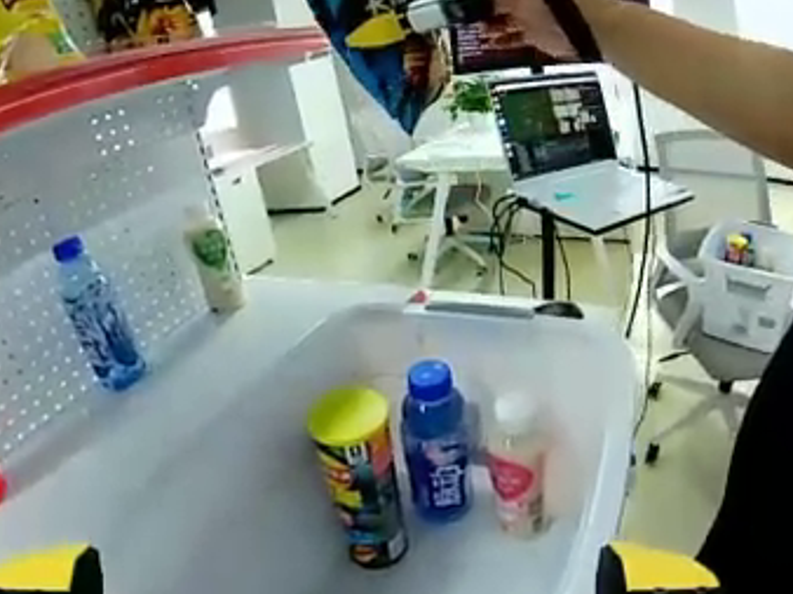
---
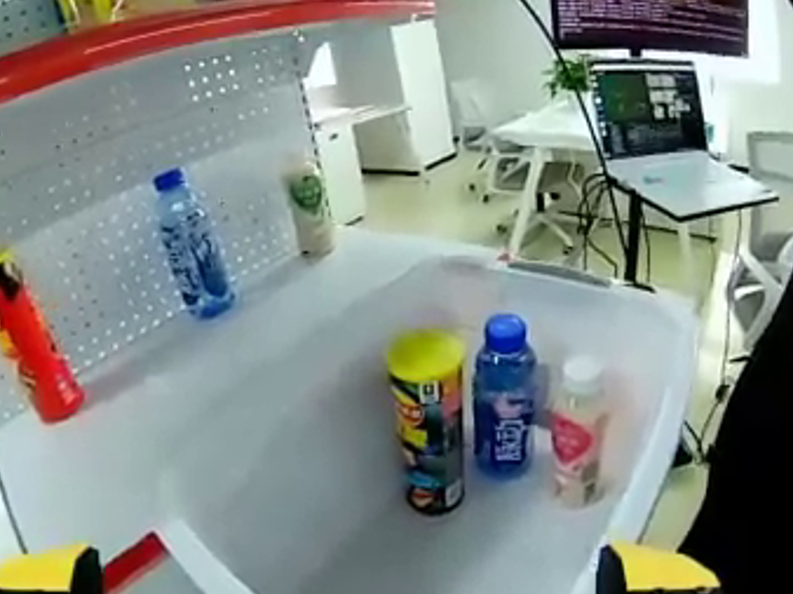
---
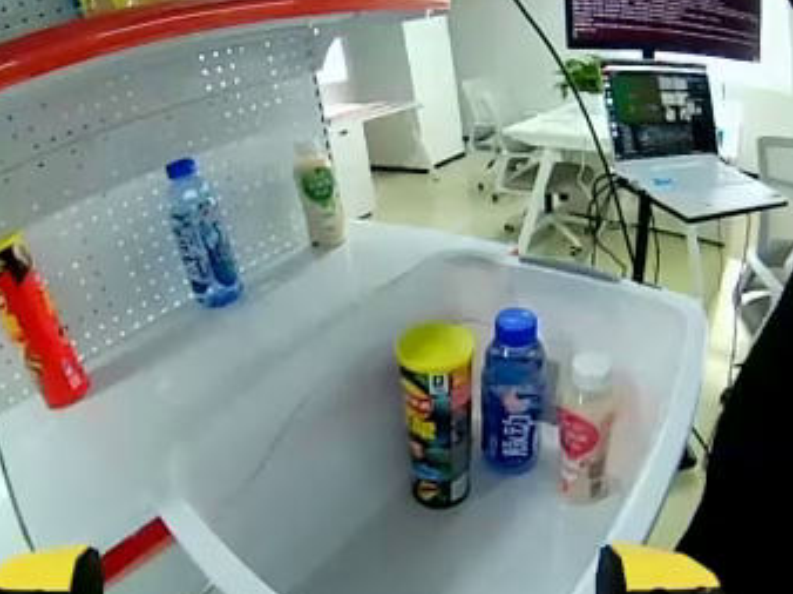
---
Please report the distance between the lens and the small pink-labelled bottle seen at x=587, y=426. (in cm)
42.0 centimeters.
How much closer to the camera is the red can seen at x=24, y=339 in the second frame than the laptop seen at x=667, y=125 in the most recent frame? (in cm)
40.0 centimeters.
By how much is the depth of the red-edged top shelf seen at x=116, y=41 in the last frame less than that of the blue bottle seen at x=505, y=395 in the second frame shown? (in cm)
15.2 centimeters.
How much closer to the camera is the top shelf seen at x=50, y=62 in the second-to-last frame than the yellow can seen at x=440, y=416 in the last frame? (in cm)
15.6 centimeters.
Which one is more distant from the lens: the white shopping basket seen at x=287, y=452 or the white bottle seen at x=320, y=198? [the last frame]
The white bottle.
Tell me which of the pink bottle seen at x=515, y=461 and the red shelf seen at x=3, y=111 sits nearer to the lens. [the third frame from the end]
The red shelf.
